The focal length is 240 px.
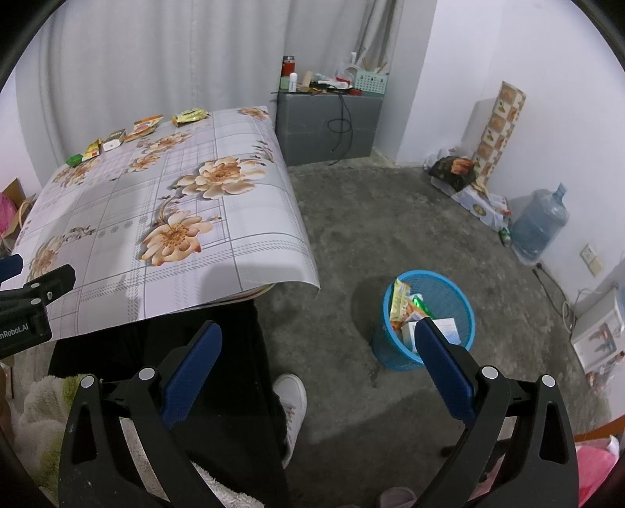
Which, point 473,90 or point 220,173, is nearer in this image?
point 220,173

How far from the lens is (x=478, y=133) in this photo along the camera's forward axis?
1.19m

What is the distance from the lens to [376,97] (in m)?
1.05

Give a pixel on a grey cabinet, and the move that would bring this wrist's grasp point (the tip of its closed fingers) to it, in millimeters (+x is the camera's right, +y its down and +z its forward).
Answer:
[328, 125], offset (50, -718, 962)

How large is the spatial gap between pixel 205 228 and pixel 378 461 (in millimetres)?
650

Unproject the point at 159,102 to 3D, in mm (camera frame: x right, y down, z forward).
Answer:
(-759, -749, 774)

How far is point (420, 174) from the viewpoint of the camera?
1.33m

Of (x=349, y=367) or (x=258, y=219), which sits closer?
(x=258, y=219)

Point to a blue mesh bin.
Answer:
(449, 301)

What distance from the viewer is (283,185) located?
32.7cm

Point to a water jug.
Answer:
(539, 225)

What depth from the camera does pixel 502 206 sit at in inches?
42.25

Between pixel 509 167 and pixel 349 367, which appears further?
pixel 509 167

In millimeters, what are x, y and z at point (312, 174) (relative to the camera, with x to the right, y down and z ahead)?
(-33, -429, 1171)

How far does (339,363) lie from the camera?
0.61 m

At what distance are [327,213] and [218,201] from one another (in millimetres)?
749

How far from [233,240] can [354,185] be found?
40.20 inches

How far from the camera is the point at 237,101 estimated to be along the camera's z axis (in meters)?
0.93

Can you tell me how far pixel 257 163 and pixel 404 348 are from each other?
431mm

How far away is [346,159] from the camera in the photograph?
1.31 meters
